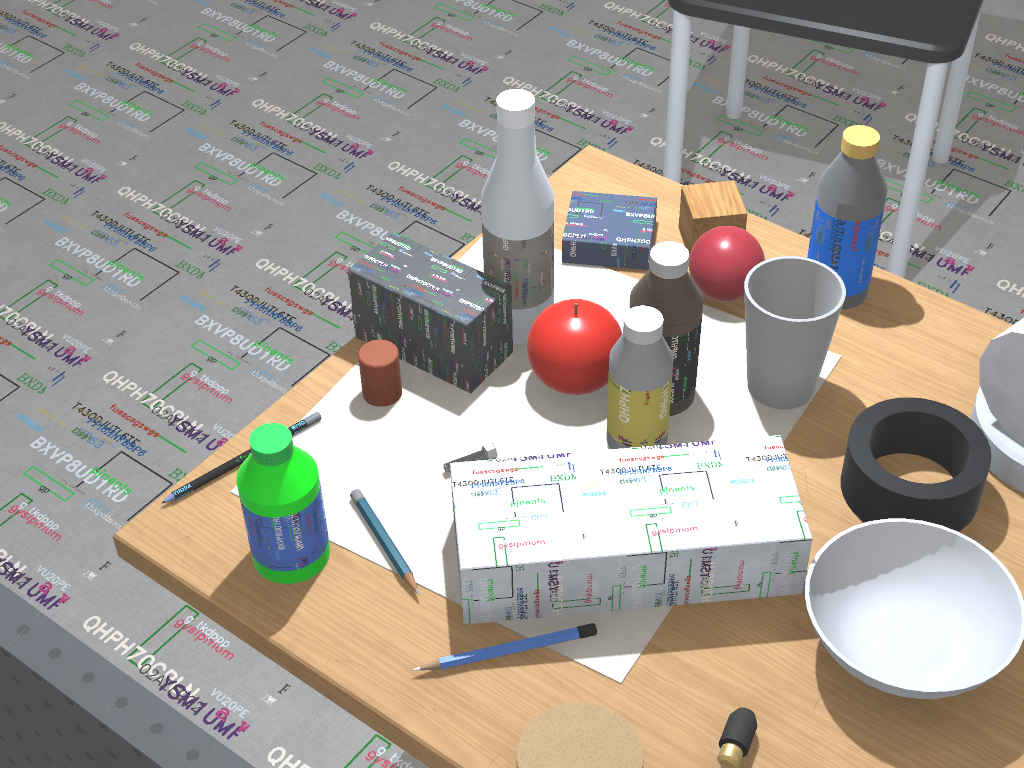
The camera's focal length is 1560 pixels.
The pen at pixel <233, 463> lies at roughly 1.2 m from the camera.
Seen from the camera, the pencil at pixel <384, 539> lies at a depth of 1.2 m.
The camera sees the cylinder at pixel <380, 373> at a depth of 1.3 m.
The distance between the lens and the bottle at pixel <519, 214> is 1.3 m.
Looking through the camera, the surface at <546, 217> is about 1.3 m away.
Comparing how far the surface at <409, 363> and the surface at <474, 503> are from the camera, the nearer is the surface at <474, 503>.
